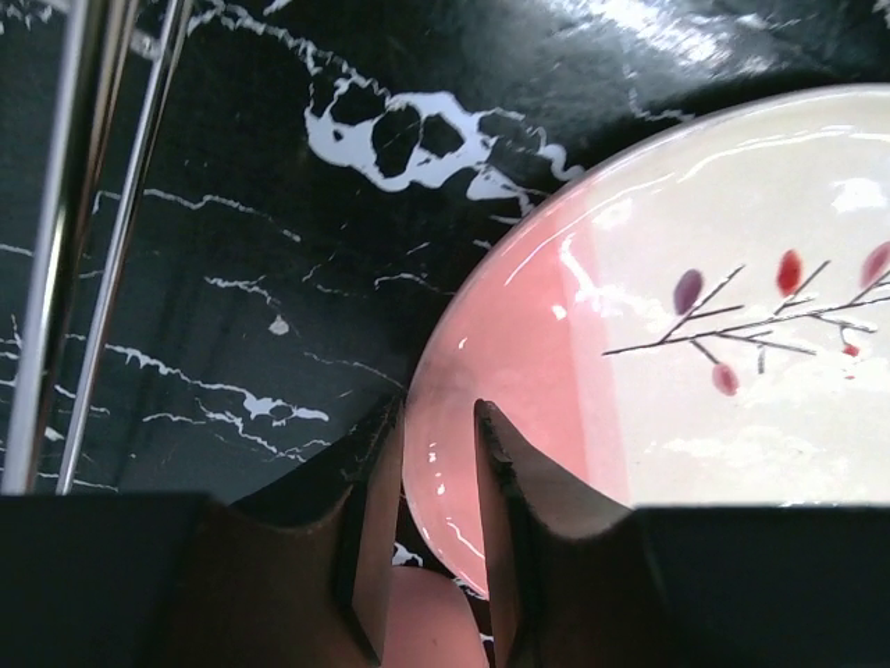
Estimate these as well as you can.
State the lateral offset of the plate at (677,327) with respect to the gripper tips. Right 66 mm.
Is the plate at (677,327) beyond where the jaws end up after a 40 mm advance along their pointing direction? No.
